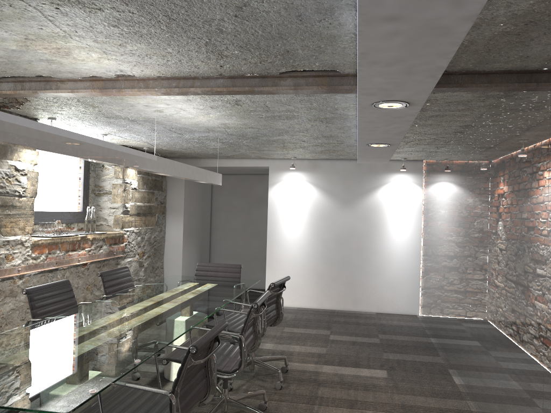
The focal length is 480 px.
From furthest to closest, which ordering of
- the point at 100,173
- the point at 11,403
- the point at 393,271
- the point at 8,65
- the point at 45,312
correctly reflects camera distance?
the point at 393,271 → the point at 100,173 → the point at 45,312 → the point at 8,65 → the point at 11,403

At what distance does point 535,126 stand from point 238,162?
501 cm

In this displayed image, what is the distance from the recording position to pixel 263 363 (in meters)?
3.86

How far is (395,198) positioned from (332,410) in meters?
3.89

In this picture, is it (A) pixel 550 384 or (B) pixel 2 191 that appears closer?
(A) pixel 550 384

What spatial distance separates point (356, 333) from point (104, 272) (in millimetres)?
2942

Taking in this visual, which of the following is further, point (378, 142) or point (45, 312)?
point (378, 142)

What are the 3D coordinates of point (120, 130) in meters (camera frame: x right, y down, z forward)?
(-1.55, -0.76, 4.79)

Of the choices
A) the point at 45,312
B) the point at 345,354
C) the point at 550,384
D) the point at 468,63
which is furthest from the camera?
the point at 345,354

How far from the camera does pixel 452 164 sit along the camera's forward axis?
457 cm

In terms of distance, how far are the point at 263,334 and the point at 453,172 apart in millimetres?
2351

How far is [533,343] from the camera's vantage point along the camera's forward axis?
7.78ft

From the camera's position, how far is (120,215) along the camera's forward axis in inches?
233

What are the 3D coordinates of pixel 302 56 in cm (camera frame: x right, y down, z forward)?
(13, -73, 233)

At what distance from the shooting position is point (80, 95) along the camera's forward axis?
2.91 metres

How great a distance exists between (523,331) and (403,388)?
1.56 meters

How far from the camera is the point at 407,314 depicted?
663cm

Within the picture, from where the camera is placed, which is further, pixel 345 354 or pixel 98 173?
pixel 98 173

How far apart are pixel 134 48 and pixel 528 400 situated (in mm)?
2616

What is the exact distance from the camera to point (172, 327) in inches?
107

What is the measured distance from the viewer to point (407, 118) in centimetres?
306

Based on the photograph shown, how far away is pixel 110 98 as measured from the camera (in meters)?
3.36

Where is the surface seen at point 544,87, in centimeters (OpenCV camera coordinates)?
(131, -58, 232)
